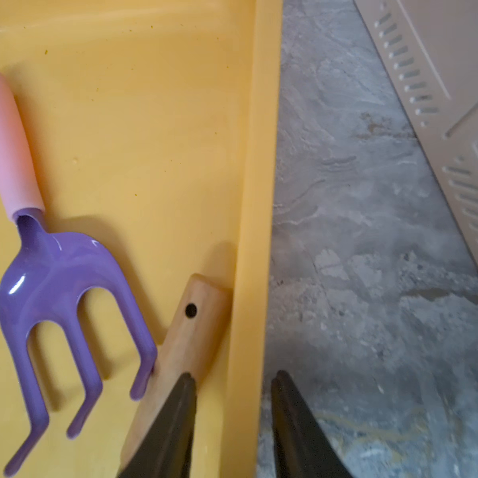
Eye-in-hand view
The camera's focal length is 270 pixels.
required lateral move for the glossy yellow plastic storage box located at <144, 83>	left
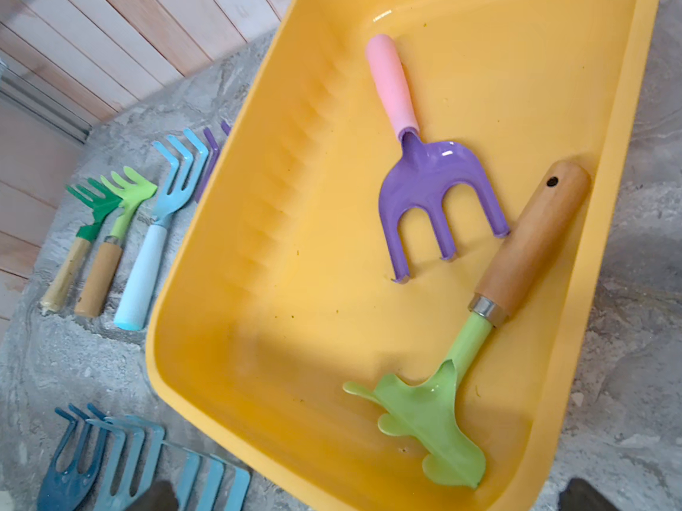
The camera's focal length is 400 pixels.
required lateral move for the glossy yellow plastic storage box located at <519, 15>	right
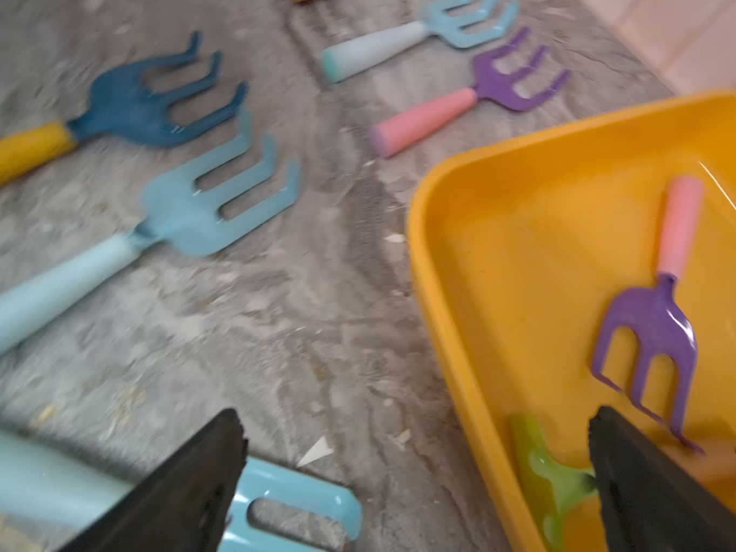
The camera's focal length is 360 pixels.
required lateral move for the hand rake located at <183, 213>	left
